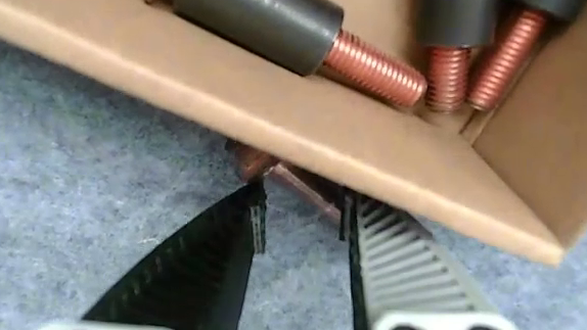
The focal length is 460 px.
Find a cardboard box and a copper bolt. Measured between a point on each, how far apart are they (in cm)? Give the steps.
Cardboard box: pixel (515, 179), depth ≈ 9.8 cm
Copper bolt: pixel (521, 31), depth ≈ 10.0 cm
Gap in the image plane ≈ 3.2 cm
Depth gap = 10.0 - 9.8 = 0.2 cm
Total distance = √(gap in the image plane² + depth gap²) = √(3.2² + 0.2²) = 3.2 cm
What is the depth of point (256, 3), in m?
0.09
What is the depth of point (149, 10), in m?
0.08
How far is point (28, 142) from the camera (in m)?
0.11
